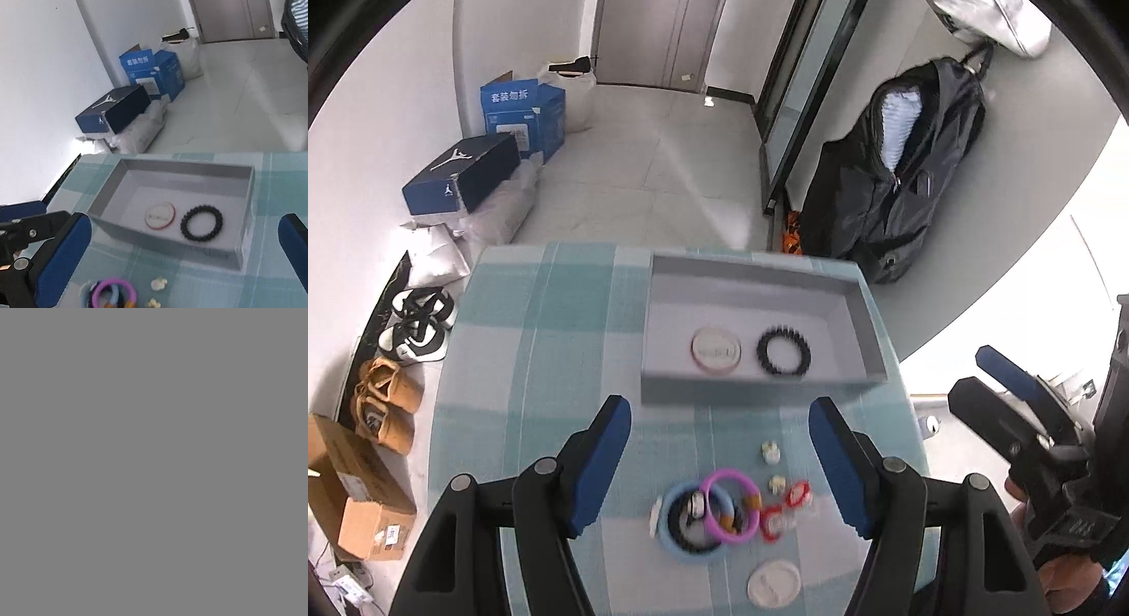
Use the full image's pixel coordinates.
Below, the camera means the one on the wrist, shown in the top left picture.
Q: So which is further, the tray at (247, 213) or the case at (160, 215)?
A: It's the case.
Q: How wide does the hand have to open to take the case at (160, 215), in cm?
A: I'd say 4.3 centimeters.
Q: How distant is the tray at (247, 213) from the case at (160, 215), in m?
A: They're about 0.127 meters apart.
